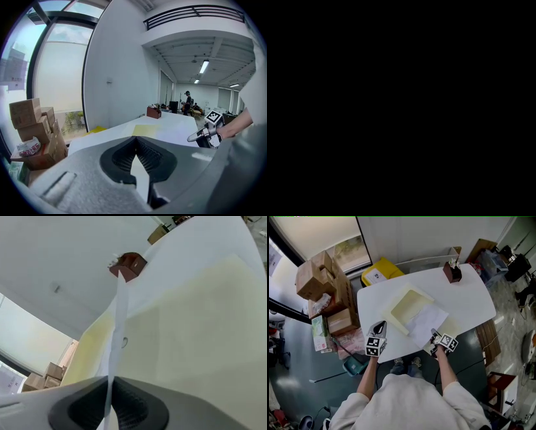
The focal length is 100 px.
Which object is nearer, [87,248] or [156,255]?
[156,255]

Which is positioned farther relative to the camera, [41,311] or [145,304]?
[41,311]

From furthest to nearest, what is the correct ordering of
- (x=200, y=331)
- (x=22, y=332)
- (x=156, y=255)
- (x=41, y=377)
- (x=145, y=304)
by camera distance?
(x=22, y=332), (x=41, y=377), (x=156, y=255), (x=145, y=304), (x=200, y=331)

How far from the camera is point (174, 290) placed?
20.0 centimetres

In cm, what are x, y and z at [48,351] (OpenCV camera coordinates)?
(-121.6, 41.1, 105.6)

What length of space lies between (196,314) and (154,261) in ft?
1.15

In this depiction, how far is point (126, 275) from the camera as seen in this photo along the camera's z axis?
47.5 centimetres

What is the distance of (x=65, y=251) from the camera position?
0.77m

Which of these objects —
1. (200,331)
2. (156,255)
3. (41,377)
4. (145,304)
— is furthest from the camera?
(41,377)

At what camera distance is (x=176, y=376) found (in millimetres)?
112

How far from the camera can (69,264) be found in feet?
2.70

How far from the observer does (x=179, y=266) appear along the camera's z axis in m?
0.23

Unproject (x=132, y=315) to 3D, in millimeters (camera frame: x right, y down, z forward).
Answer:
(-2, -21, 275)

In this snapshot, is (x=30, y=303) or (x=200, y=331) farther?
(x=30, y=303)

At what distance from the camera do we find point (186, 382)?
10.0 centimetres

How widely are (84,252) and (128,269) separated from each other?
869 mm

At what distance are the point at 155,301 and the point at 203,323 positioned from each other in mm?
129

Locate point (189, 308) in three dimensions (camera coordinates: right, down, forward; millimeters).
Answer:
(90, -23, 151)

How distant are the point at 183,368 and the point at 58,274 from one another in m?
1.20

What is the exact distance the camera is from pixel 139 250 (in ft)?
3.97

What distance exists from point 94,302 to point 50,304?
481 millimetres

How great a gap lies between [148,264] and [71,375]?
0.55 m

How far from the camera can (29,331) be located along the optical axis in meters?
0.88
